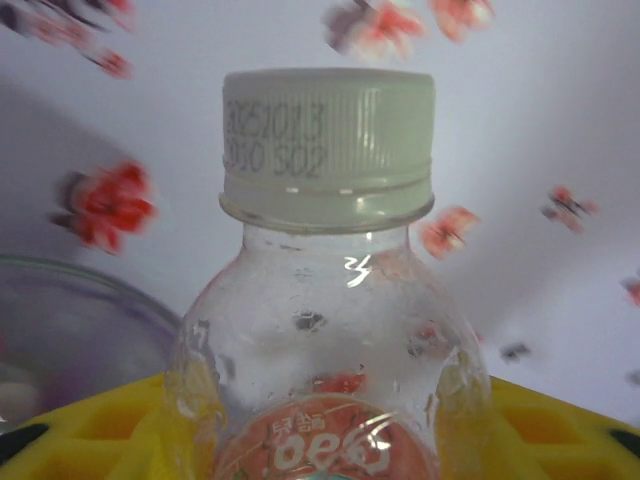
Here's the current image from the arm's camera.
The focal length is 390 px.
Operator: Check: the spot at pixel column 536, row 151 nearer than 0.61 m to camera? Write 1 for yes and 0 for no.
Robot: 1
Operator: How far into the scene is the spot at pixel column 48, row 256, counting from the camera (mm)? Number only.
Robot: 421
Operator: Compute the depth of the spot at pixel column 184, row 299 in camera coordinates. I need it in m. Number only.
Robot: 0.475
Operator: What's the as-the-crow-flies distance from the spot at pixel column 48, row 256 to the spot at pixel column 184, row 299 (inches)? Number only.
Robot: 5.9
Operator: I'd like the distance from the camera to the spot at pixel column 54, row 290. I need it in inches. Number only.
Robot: 17.7
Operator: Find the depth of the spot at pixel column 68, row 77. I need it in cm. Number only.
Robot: 32.2
